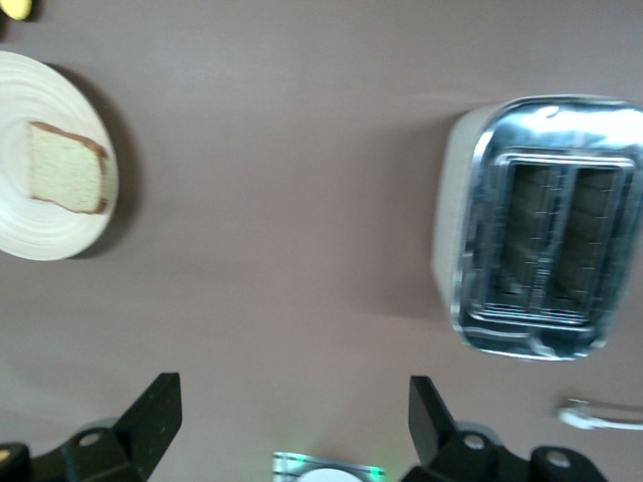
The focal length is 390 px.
Find the depth of the spot at pixel 528,381.
A: 0.585 meters B: 0.339 meters
=> A
Not the pixel distance, the real one: how far is the spot at pixel 8,130 from the spot at pixel 528,381?
A: 0.871 meters B: 1.435 meters C: 0.528 meters D: 0.320 meters
=> A
How far away does the spot at pixel 484,354 sit from the point where this was shot?
A: 0.583 meters B: 0.266 meters
=> A
How far is the spot at pixel 146,186 from where the picture was taken?
A: 1.283 meters B: 2.800 meters C: 0.588 meters D: 6.110 meters
=> C
What distance is the spot at pixel 8,130 from the camera at?
A: 0.577 meters B: 0.856 meters C: 1.269 meters
=> A
